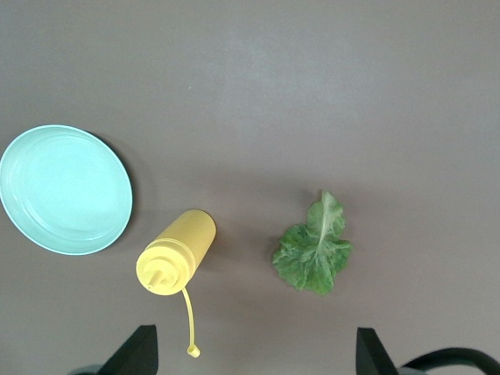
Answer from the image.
Scanning the photo from left to right, which object comes up first: the leaf or the yellow squeeze bottle near column 168, row 263?
Options: the leaf | the yellow squeeze bottle
the yellow squeeze bottle
From the camera's view, which side of the leaf should you push, right or left, to slide it away from the yellow squeeze bottle near column 168, row 263?
Options: left | right
left
